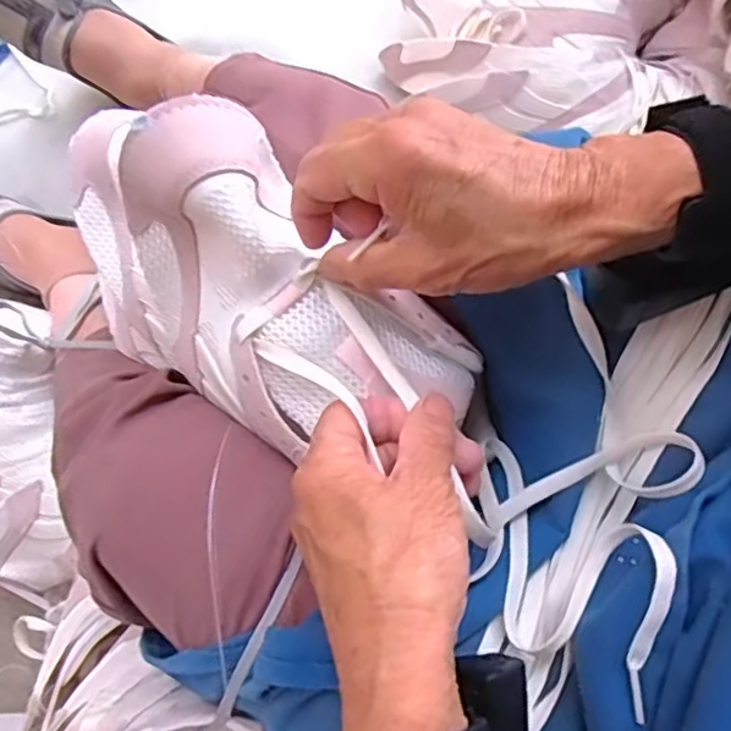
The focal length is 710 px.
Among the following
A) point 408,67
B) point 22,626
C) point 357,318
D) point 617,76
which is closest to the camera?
point 357,318

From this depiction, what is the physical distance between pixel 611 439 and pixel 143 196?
24.3 centimetres

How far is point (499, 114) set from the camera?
0.64 meters

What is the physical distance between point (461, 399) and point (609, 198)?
124mm

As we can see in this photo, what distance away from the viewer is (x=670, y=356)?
335 mm

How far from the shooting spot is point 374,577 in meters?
0.23

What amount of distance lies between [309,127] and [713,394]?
0.865ft

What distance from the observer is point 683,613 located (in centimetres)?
27.6

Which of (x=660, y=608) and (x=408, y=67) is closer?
(x=660, y=608)

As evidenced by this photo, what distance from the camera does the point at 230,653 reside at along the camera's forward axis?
30.4 cm

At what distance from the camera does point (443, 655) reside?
0.22m

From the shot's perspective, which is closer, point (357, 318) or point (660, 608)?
point (660, 608)

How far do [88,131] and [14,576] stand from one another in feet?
1.19

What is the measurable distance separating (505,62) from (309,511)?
1.684ft

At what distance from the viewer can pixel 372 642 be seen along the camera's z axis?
0.730 feet

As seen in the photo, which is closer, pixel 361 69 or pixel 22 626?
pixel 22 626

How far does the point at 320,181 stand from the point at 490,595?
0.19 metres

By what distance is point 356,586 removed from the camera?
0.761ft

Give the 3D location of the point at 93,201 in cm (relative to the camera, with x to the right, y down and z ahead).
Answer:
(-15.4, -9.3, 39.9)

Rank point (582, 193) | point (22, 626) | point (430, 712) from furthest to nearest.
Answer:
point (22, 626)
point (582, 193)
point (430, 712)

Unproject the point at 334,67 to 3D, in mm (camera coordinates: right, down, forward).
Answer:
(-35, -338, 804)

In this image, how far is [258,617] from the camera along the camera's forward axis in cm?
30.5

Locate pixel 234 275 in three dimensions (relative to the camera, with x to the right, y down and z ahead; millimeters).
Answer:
(-59, -40, 318)
